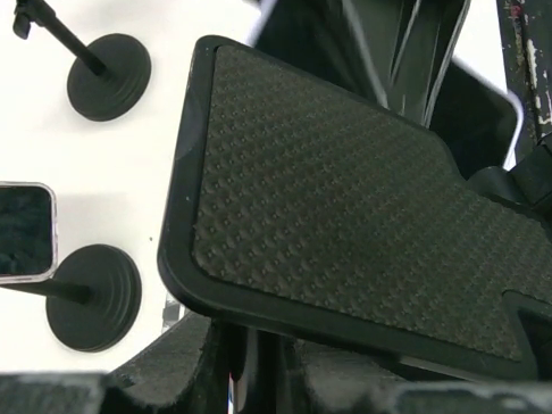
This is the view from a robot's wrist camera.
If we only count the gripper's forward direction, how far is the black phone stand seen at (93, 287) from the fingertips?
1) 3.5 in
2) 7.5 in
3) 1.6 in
2) 7.5 in
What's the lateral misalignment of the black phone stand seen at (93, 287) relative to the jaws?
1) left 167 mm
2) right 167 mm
1) left 167 mm
